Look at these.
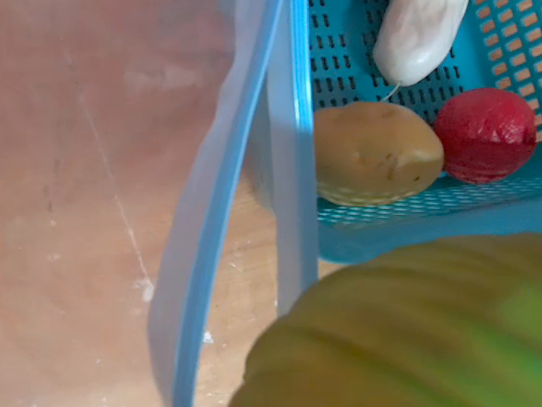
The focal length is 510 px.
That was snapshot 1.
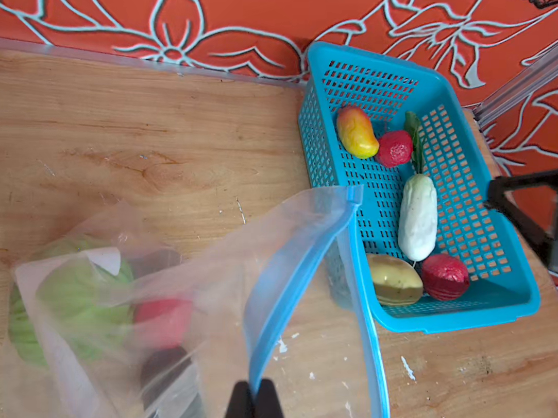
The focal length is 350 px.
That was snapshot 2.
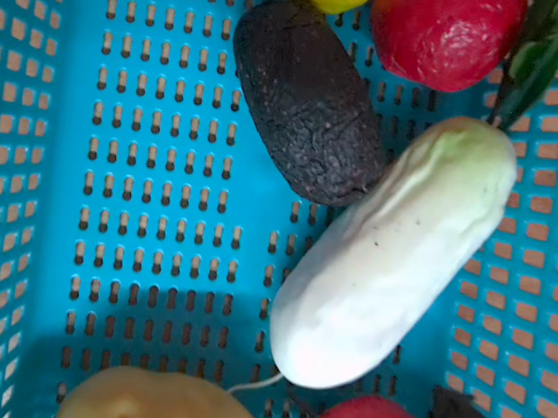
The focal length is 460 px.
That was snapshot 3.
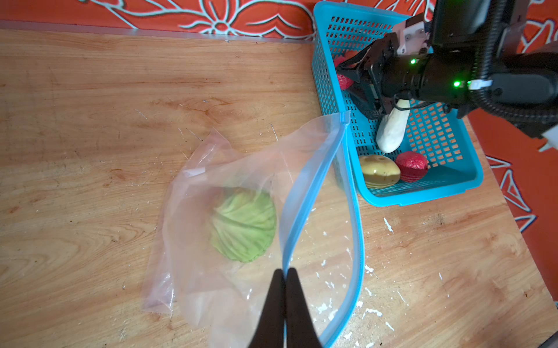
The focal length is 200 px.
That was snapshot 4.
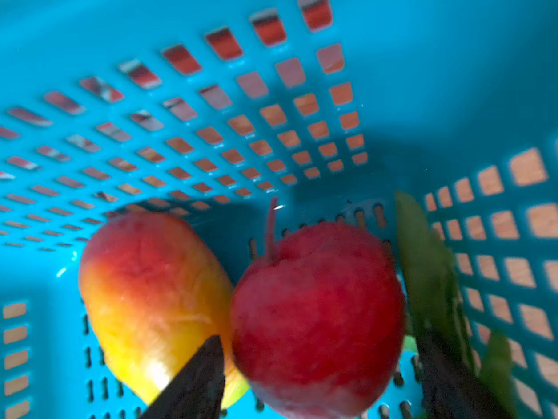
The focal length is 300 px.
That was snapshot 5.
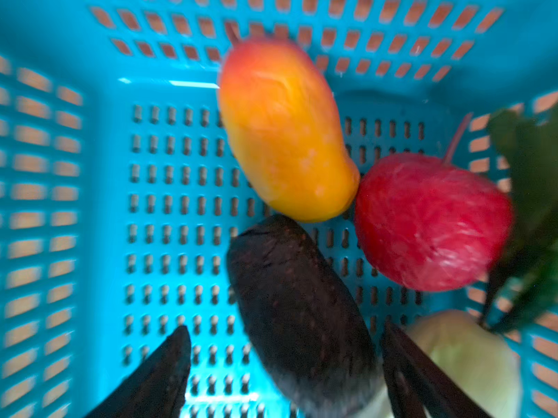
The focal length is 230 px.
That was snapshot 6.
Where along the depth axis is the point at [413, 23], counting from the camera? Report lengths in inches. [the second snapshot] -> 21.9 in
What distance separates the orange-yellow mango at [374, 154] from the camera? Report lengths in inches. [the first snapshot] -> 11.8 in
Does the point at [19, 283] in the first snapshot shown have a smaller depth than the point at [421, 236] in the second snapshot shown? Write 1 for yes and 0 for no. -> 1
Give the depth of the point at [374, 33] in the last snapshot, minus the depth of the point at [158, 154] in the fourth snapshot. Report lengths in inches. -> -8.4 in
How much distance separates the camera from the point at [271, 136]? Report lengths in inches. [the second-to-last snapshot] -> 4.1 in
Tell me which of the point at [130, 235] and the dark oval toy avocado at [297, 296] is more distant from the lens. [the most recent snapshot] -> the point at [130, 235]
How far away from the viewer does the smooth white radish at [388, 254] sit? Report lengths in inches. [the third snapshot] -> 7.7 in
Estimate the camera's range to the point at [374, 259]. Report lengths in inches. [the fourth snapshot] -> 14.2 in
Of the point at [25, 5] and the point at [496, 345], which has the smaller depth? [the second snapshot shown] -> the point at [25, 5]
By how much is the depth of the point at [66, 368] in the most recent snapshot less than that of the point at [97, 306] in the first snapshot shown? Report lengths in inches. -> 6.6 in
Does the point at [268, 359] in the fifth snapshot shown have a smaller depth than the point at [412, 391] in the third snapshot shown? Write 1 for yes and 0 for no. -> 1
